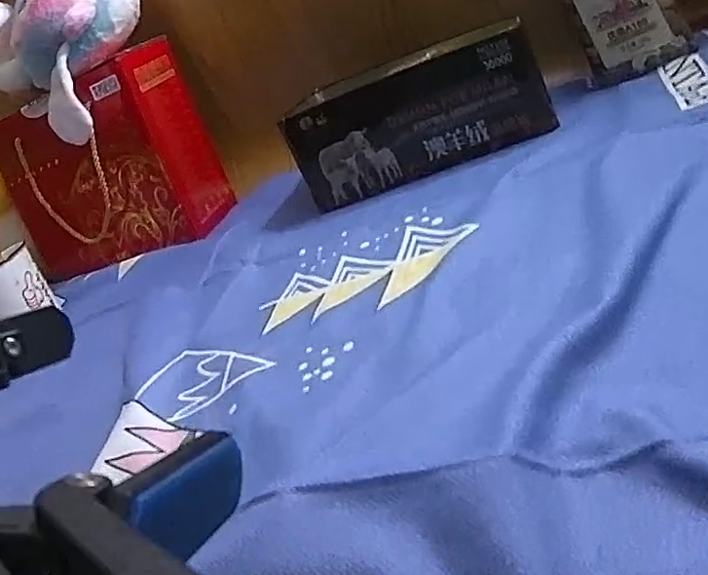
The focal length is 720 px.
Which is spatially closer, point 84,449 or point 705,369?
point 705,369

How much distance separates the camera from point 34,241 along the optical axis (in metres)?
0.731

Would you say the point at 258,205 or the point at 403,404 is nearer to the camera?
the point at 403,404

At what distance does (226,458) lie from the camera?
128mm

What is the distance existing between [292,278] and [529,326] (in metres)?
0.210

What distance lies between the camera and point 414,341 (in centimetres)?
33.2

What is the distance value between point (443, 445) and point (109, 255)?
55.1 centimetres

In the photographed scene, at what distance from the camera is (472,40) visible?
504 mm

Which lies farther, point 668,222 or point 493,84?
point 493,84

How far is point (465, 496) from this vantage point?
221mm

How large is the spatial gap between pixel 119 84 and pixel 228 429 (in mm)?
410

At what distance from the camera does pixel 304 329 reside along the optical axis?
15.72 inches

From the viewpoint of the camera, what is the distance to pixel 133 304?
56.8cm

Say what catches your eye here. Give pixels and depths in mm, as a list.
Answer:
- blue cloth (689, 274): 271 mm

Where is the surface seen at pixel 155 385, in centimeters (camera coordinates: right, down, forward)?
(-11.9, 5.8, 41.5)

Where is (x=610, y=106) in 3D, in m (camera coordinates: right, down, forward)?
(0.183, -0.131, 0.486)

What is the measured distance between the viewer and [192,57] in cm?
72.5

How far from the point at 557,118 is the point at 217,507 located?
0.475 metres
